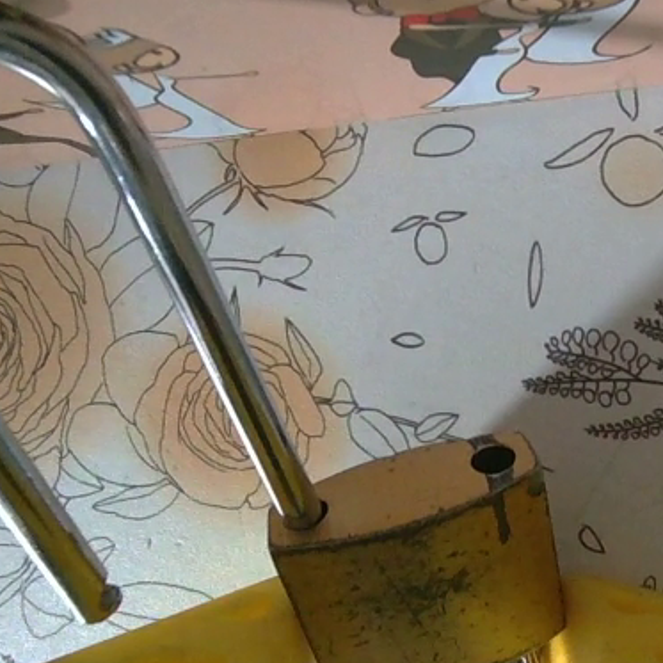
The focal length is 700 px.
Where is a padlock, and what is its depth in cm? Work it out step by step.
Location: (422, 585)
Endpoints: (295, 611), (550, 526)
Span in pixels = √((550 - 295)² + (611 - 526)²) = 269 px
Real span ≈ 3.1 cm
Depth = focal length · real span / span in pixels = 700 · 3.1 / 269 = 8.1 cm
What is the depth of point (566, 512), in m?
0.092
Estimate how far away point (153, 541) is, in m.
0.102
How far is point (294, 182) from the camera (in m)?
0.098
